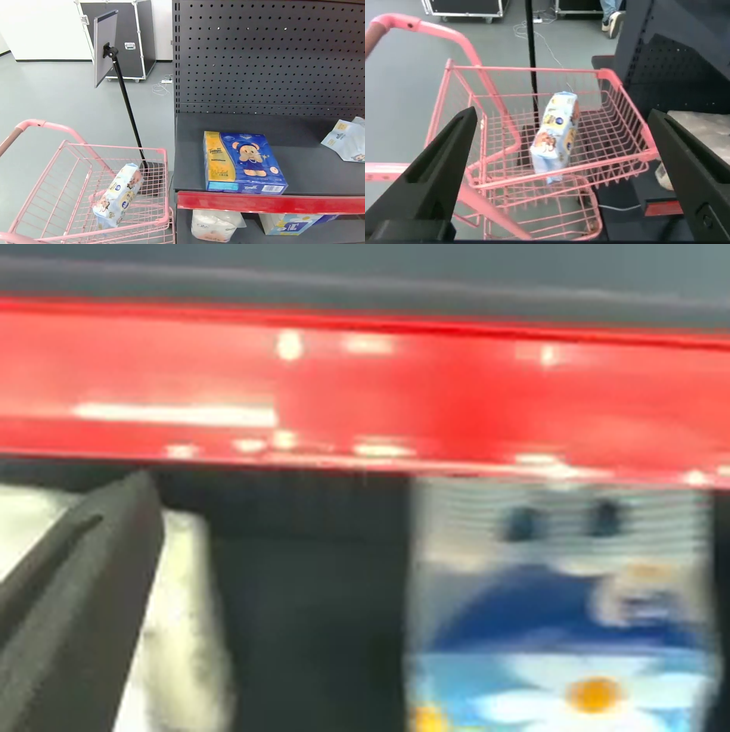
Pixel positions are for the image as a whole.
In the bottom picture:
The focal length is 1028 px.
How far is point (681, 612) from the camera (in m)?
0.47
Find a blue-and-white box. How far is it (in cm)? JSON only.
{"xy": [557, 702], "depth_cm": 48.3}
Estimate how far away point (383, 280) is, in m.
0.27
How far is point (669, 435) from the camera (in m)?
0.27
